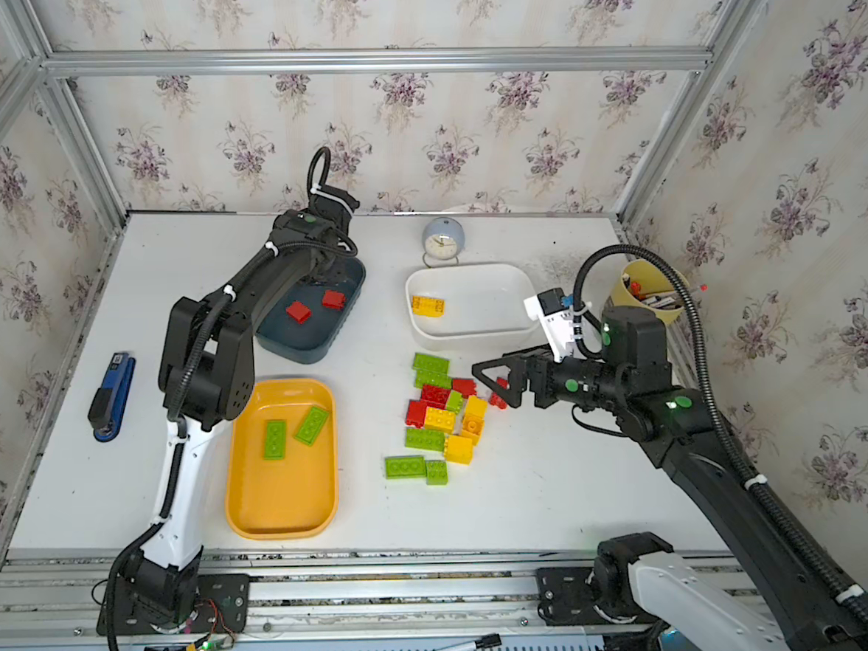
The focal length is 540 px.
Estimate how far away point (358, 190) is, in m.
1.245
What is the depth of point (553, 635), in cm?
73.2
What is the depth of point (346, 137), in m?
1.159
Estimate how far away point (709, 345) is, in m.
1.030
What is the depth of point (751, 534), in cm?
46.2
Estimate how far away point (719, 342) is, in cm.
100.8
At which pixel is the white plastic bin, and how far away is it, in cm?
(462, 307), 109.0 cm
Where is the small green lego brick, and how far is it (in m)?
(438, 471), 0.851 m
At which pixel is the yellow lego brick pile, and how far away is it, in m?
(458, 449), 0.865 m
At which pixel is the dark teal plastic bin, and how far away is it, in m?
(310, 322), 1.052 m
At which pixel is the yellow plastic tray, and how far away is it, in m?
(283, 438), 0.910 m
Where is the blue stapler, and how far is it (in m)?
(106, 412), 0.892 m
